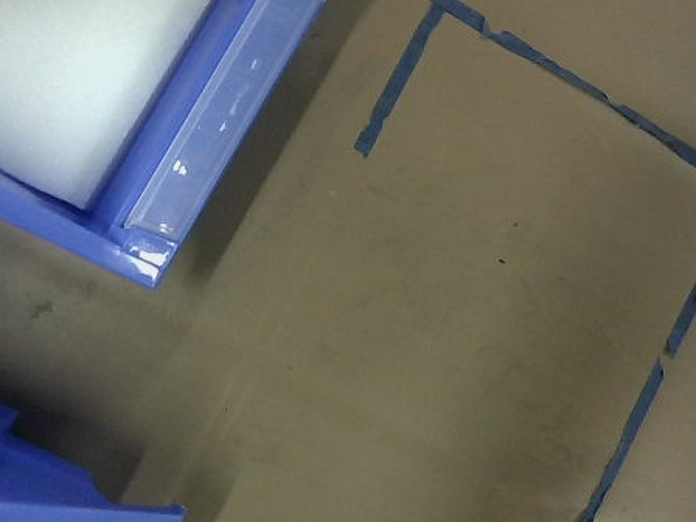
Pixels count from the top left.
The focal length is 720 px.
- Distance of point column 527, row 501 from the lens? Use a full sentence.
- Along the camera's viewing axis, point column 527, row 501 is 45.0 cm out.
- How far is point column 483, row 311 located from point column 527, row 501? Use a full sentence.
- As the crow flies, point column 483, row 311 to point column 527, row 501 is 12.4 cm.
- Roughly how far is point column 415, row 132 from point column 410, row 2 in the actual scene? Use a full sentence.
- The straight-line distance between point column 415, row 132 and point column 410, row 2 is 7.7 cm.
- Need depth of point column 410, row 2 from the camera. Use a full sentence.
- The camera sees point column 410, row 2 at a depth of 43.5 cm.
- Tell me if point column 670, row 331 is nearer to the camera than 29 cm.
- No.
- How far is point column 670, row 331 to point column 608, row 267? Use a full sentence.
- distance from point column 670, row 331 to point column 608, row 267 is roughly 6.0 cm
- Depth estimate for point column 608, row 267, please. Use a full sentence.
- From where the picture was taken, point column 608, row 267 is about 46.0 cm away.
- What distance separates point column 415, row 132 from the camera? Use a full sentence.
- The camera sees point column 415, row 132 at a depth of 43.6 cm.
